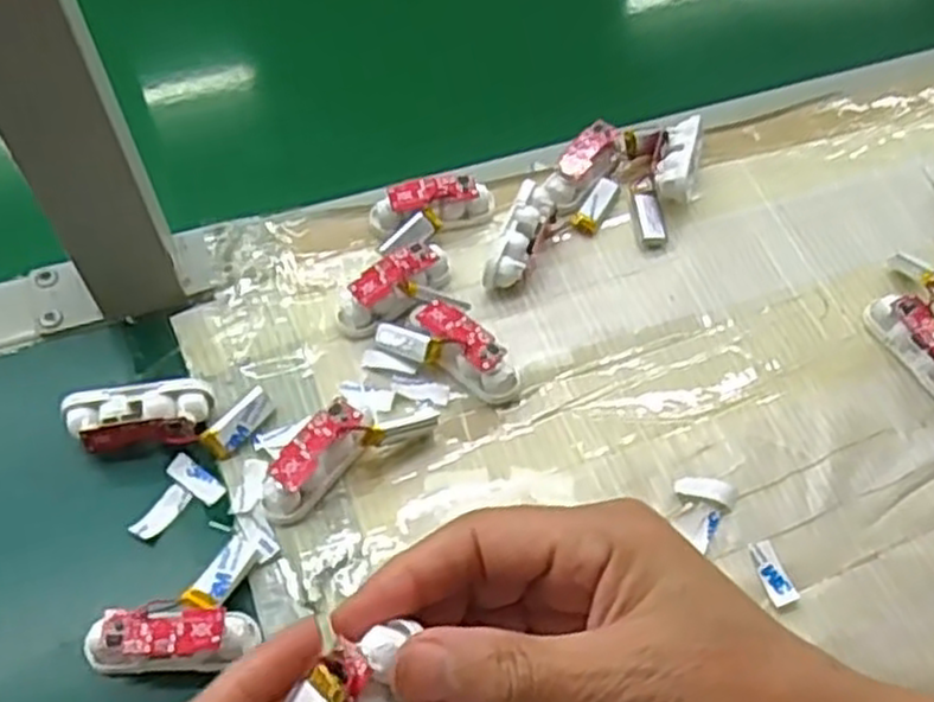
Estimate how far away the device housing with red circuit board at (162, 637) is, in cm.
33.6
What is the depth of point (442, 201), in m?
0.44
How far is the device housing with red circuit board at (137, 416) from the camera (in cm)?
38.8
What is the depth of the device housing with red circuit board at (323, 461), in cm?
37.7
